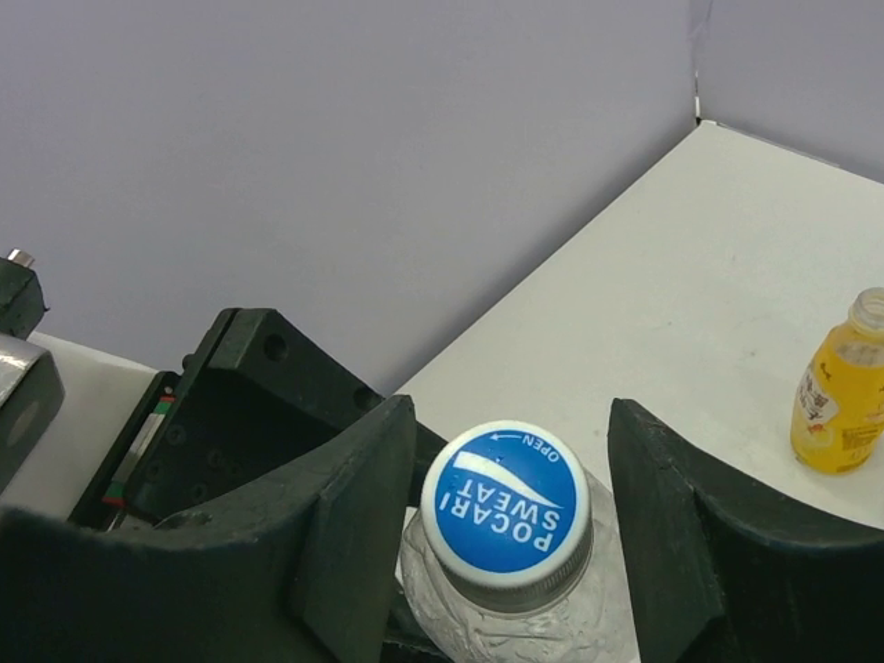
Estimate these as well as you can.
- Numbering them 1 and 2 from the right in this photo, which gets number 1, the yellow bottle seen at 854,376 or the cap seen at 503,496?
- the yellow bottle
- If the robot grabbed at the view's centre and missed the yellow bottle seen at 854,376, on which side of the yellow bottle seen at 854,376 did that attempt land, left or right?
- left
